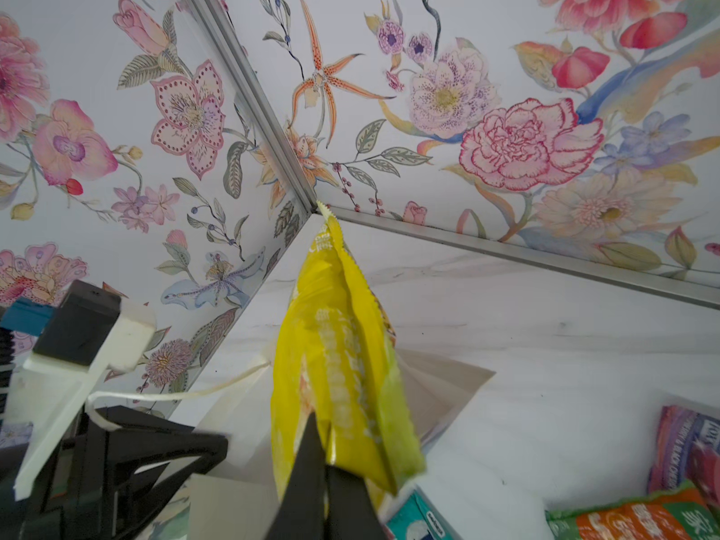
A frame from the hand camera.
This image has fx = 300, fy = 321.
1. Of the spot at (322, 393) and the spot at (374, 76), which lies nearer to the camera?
the spot at (322, 393)
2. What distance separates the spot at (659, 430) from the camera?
35.4 cm
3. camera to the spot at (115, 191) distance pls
41.1 cm
